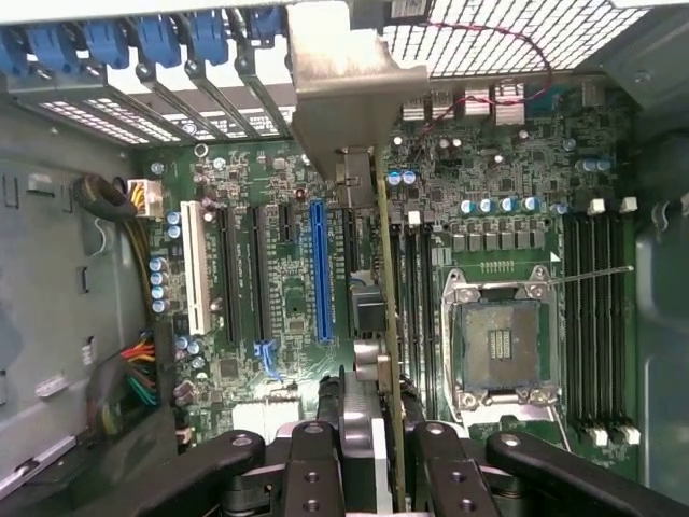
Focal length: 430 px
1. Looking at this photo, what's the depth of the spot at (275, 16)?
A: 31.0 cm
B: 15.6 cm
B
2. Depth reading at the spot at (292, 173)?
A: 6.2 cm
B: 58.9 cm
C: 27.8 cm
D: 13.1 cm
C
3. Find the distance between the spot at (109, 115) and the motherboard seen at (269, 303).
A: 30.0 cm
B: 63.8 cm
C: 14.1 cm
C
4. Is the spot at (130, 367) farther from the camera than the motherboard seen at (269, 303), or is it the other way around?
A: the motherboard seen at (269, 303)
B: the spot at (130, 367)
A
